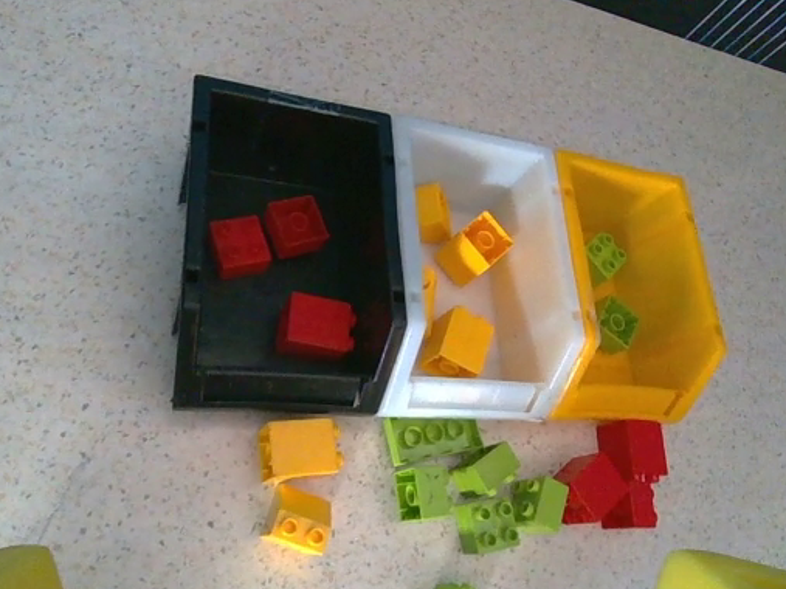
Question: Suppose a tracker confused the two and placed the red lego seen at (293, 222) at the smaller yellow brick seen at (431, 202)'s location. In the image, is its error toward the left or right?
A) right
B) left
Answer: A

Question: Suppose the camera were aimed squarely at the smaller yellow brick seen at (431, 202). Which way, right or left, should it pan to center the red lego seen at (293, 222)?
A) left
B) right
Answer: A

